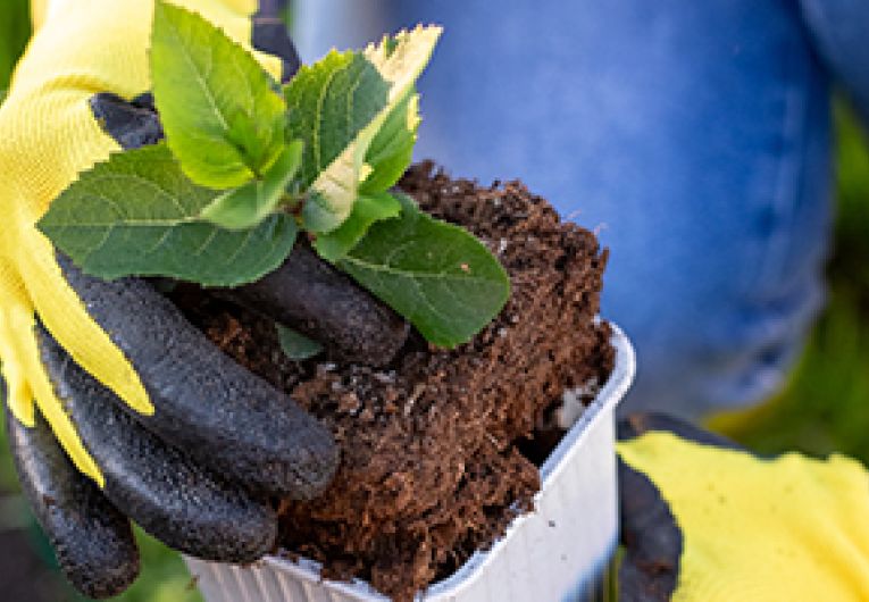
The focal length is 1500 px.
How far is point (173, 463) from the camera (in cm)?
34.5
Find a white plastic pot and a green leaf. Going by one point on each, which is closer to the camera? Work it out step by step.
White plastic pot: at (516, 559), depth ~ 37.9 cm
Green leaf: at (157, 226), depth ~ 33.5 cm
Comparison: 33.5 < 37.9
Answer: green leaf
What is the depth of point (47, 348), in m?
0.36
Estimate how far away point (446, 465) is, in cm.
34.7
